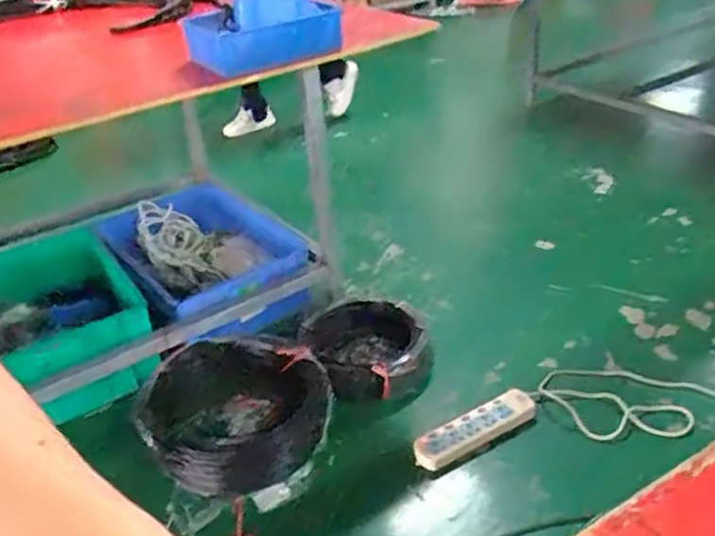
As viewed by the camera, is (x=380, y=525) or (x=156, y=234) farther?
(x=156, y=234)

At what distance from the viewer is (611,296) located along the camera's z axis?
5.848 feet

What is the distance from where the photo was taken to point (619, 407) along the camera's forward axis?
145.1cm

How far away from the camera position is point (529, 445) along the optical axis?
4.591 feet

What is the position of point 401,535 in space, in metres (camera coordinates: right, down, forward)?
(0.084, 0.516, 1.320)

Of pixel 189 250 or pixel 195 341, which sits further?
pixel 189 250

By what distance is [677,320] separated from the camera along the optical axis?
1600 mm

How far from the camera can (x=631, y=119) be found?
2.081 meters

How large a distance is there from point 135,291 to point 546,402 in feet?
3.545

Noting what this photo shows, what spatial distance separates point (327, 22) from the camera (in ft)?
4.675

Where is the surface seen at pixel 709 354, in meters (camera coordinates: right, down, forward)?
(0.791, 0.193, 1.519)

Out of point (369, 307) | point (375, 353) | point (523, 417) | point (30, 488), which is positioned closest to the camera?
point (30, 488)

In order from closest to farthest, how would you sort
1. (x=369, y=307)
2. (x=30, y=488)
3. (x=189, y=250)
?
(x=30, y=488)
(x=369, y=307)
(x=189, y=250)

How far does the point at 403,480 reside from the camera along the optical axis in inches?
55.94

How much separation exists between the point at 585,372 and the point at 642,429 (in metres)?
0.205

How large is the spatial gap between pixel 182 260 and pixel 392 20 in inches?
35.92

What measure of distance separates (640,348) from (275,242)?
1.051 meters

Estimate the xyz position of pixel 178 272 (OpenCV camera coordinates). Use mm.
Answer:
(-527, 13, 2031)

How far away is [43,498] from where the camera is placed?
11.21 inches

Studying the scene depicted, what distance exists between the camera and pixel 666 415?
137.8 centimetres

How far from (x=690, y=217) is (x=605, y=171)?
277 millimetres

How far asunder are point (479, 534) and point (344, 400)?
482 millimetres

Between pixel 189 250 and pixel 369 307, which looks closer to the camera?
pixel 369 307
